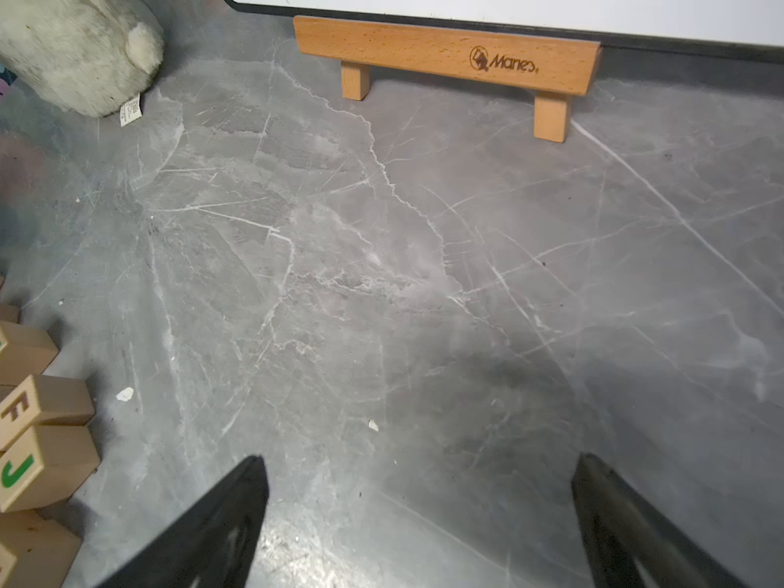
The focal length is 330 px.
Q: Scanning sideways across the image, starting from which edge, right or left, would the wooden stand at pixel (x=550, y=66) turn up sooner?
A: right
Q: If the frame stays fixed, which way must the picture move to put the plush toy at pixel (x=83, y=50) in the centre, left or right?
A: right
